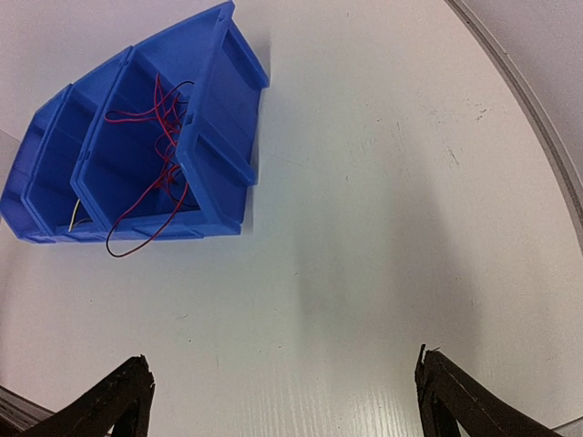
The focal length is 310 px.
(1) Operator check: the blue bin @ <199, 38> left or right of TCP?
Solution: Looks like left.
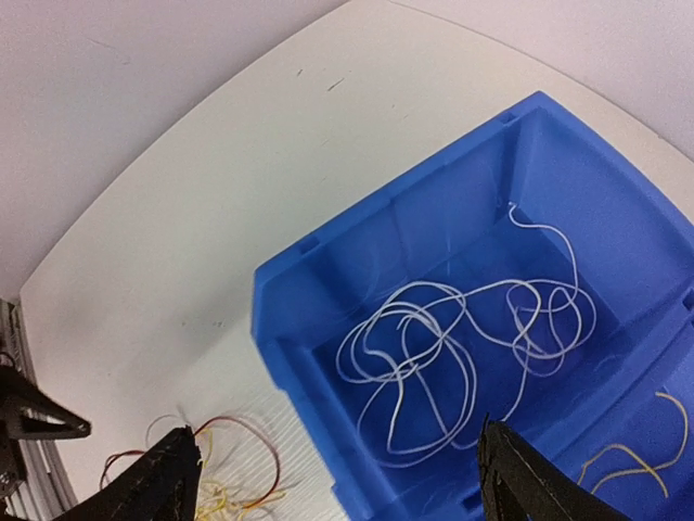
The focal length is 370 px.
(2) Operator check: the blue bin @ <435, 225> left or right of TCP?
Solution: Looks like right.
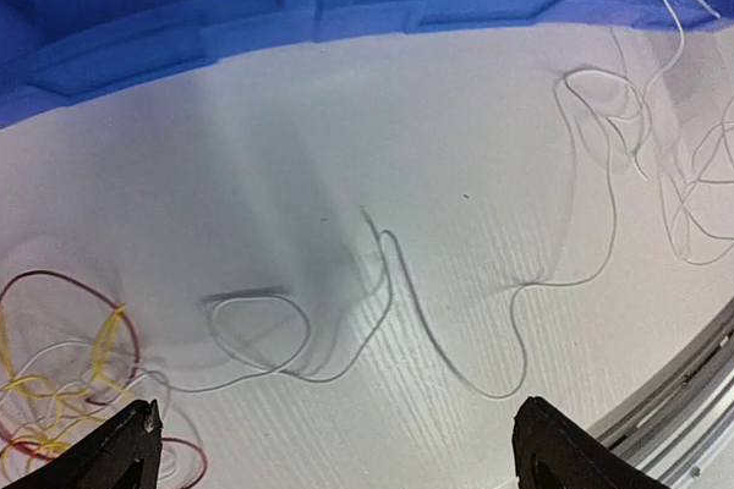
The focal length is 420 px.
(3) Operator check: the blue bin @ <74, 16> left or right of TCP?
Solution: Looks like left.
